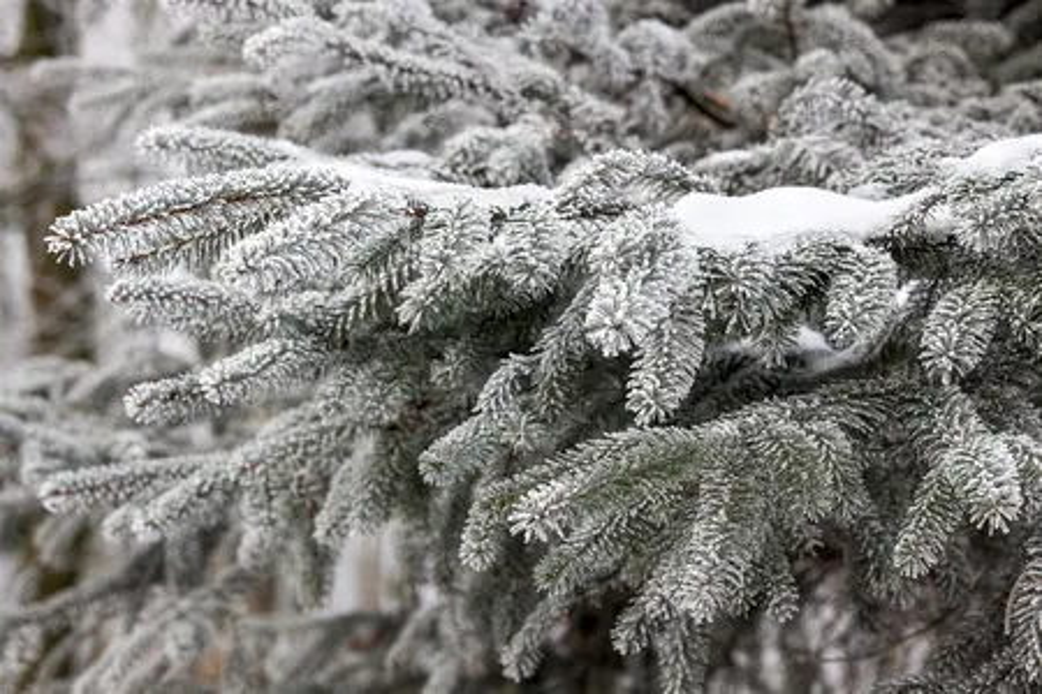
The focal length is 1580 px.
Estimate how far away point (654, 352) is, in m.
0.923
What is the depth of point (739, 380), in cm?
111.3
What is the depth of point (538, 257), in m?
0.966
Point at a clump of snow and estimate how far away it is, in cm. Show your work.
Pixel: (783, 216)
Edges: (679, 220), (922, 195)
Size in the image = √((922 - 679)² + (220 - 195)²) = 244 px
Real size ≈ 16.0 cm
Depth = focal length × real size / size in the image = 1580 × 16.0 / 244 = 103.6 cm
